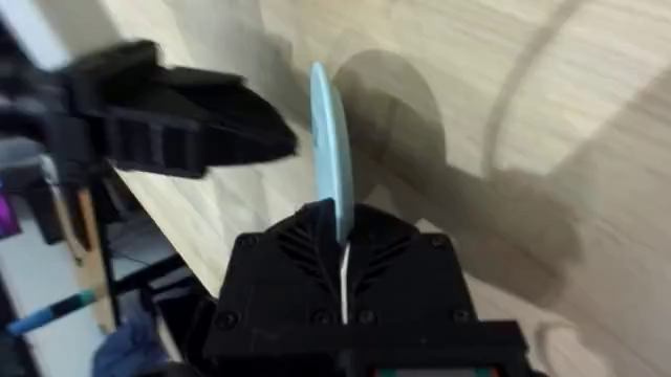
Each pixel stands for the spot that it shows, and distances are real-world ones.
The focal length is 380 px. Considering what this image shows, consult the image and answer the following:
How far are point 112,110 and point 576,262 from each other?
0.241 metres

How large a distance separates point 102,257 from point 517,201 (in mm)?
1562

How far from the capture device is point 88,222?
1.365 m

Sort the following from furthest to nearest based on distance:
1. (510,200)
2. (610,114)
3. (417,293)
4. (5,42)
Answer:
(5,42)
(510,200)
(610,114)
(417,293)

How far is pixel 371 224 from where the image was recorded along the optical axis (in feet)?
0.548

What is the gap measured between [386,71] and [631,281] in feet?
0.512

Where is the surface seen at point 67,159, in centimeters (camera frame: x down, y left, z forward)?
(-1.3, 14.7, 20.7)

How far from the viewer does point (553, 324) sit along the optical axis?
7.77 inches

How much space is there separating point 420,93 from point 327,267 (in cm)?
11.5

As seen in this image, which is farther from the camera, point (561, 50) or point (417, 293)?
point (561, 50)

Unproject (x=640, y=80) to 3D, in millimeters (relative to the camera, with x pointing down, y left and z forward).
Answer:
(-38, -111, 142)

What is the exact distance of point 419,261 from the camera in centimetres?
14.4

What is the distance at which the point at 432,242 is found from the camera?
0.153m

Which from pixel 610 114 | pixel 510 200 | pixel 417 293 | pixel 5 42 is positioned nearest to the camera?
pixel 417 293

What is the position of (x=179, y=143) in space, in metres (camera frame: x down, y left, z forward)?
(-0.021, 0.086, 0.207)

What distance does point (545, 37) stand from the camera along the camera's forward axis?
15.9 centimetres

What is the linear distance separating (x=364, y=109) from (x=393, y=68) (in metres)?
0.034

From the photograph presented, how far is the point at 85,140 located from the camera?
0.662ft

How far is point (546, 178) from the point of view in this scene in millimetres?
177

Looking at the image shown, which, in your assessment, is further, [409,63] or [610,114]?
[409,63]

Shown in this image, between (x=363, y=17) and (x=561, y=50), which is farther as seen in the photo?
(x=363, y=17)

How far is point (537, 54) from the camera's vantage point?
0.163m

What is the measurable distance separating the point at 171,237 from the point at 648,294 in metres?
0.584
